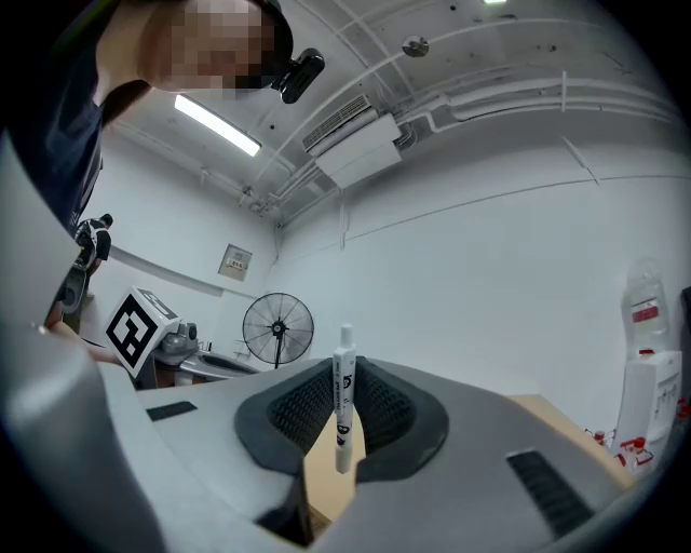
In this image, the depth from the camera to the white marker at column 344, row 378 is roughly 0.1 m.
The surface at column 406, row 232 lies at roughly 1.3 m from the camera.
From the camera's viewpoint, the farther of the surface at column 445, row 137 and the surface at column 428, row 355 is the surface at column 445, row 137.
